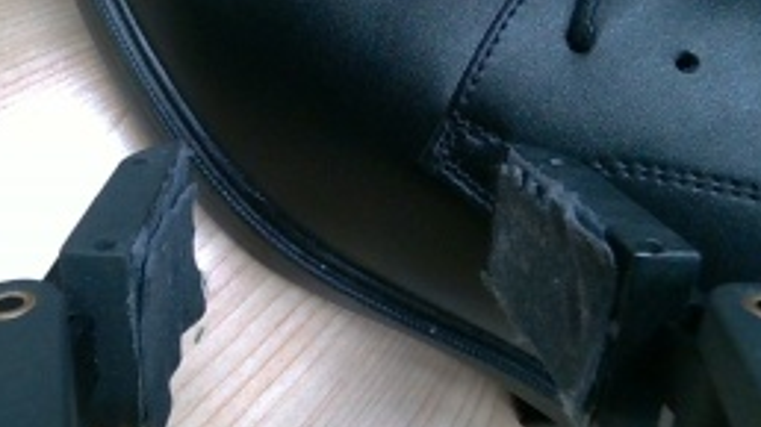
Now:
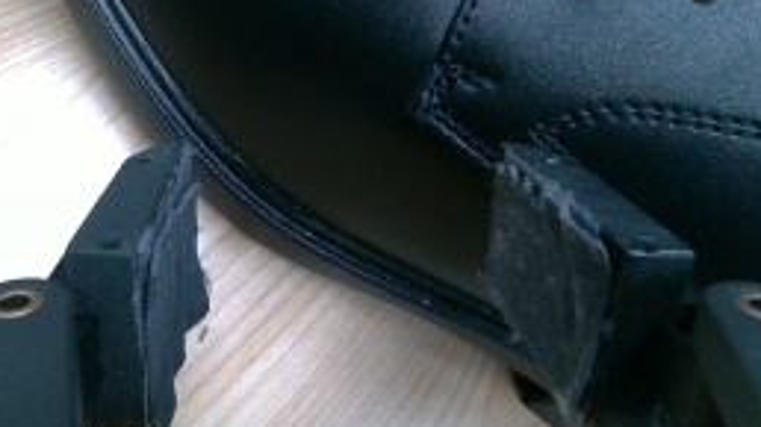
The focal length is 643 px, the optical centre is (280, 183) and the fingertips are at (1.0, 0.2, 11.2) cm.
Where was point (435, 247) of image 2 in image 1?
[441, 282]
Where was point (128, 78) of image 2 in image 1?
[145, 101]
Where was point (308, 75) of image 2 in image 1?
[326, 122]
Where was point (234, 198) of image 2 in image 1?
[253, 231]
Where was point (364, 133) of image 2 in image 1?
[377, 177]
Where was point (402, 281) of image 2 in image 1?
[410, 311]
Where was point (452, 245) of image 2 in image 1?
[459, 281]
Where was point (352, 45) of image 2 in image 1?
[368, 97]
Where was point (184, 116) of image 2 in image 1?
[201, 147]
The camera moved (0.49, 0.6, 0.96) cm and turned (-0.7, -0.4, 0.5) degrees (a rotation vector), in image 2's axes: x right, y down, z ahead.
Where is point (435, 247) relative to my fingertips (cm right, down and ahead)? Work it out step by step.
Same point in image 1: (441, 282)
Lens distortion: small
Without the rotation = (441, 282) rotated by (0.7, 0.4, -0.5) degrees = (446, 273)
Shift in y = 273 − 247 = 26 px
Pixels from centre = 273 − 183 = 90 px
Depth = (focal length × move down − pixels from centre × move ahead) ÷ shift = (643 × 0.6 − 90 × 0.96) ÷ 26 = (385.8 − 86.4) ÷ 26 = 299.4 ÷ 26 = 11.5 cm
Right of the camera = (x − centre x) × depth ÷ focal length = (435 − 280) × 11.5 ÷ 643 = 2.8 cm
Down from the camera = (y − centre y) × depth ÷ focal length = (247 − 183) × 11.5 ÷ 643 = 1.1 cm
Offset = (right, down, depth) − fingertips = (2.8, 1.1, 11.5) − (1.0, 0.2, 11.2) = (1.8, 0.9, 0.3) cm
Between the fingers? maybe
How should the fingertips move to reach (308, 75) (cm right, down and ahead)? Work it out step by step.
Same point in image 1: (326, 122)
Lens distortion: small
Without the rotation = (326, 122) rotated by (0.7, 0.4, -0.5) degrees = (330, 114)
Shift in y = 114 − 75 = 39 px
Pixels from centre = 114 − 183 = -69 px
Depth = (focal length × move down − pixels from centre × move ahead) ÷ shift = (643 × 0.6 − (-69) × 0.96) ÷ 39 = (385.8 − (-66.24)) ÷ 39 = 452.04 ÷ 39 = 11.6 cm
Right of the camera = (x − centre x) × depth ÷ focal length = (308 − 280) × 11.6 ÷ 643 = 0.5 cm
Down from the camera = (y − centre y) × depth ÷ focal length = (75 − 183) × 11.6 ÷ 643 = -1.9 cm
Offset = (right, down, depth) − fingertips = (0.5, -1.9, 11.6) − (1.0, 0.2, 11.2) = (-0.5, -2.1, 0.4) cm
Between the fingers? no
